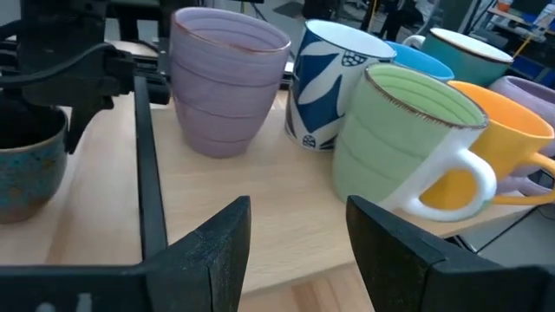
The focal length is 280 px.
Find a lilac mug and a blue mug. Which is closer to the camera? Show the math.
Lilac mug: at (228, 47), depth ≈ 19.5 cm
Blue mug: at (411, 59), depth ≈ 32.6 cm
Comparison: 19.5 < 32.6
Closer: lilac mug
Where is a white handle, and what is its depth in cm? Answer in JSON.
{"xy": [466, 161], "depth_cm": 18.1}
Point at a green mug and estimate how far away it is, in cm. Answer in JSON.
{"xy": [479, 61], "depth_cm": 29.4}
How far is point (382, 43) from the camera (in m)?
0.268
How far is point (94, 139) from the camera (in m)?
0.433
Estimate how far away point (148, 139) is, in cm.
20.1
